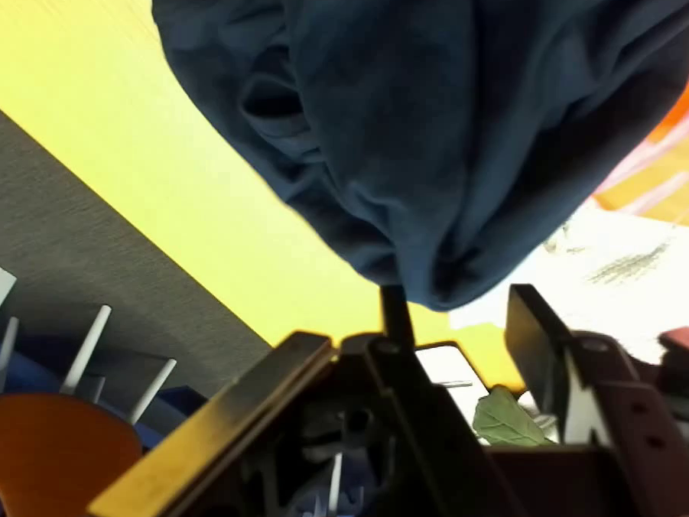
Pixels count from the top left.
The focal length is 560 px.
Prompt: How far away from the viewer does pixel <396, 483> sit?
Response: 8.9 centimetres

Prompt: How far away from the viewer does pixel <211, 103> sit?
Response: 31.5 centimetres

Prompt: How far away from the viewer does pixel <70, 430> sit?
Response: 167.3 centimetres

Prompt: How far away from the viewer does pixel <239, 40> sit?
Response: 29.0 centimetres

Prompt: How far away from the viewer does pixel <117, 362> sit?
Response: 221.4 centimetres

Prompt: How far away from the viewer does pixel <118, 349> sit?
Response: 214.0 centimetres

Prompt: Could you estimate how far pixel <557, 199> is from the camera?
Response: 26.3 centimetres

